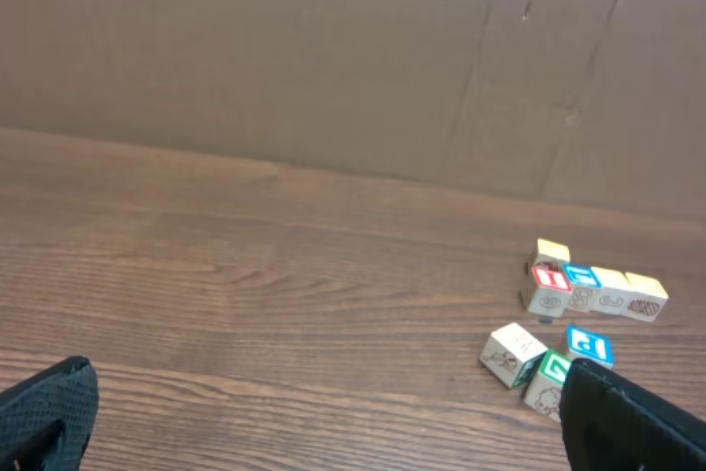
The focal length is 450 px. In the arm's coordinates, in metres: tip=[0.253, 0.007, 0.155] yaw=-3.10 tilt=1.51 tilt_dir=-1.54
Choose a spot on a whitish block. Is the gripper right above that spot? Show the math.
Whitish block: at (515, 352)
Where the gripper would land: below the picture
Error right in the picture ≈ 0.155 m
Error up in the picture ≈ 0.159 m
Picture right, in the arm's axes = (cos(yaw), sin(yaw)) = (cos(-3.10), sin(-3.10)) = (-0.999, -0.042)
Picture up, in the arm's axes = (-sin(yaw), cos(yaw)) = (0.042, -0.999)
Move = error right * picture right + error up * picture up = 0.155 * (-0.999, -0.042) + 0.159 * (0.042, -0.999) = (-0.148, -0.165) m
Target = tip + move = (0.253, 0.007) + (-0.148, -0.165) = (0.105, -0.158) m
Length of the move = sqrt((-0.148)^2 + (-0.165)^2) = 0.222 m
Lined up (within 0.02 m)? 0.222 >= 0.02, so no
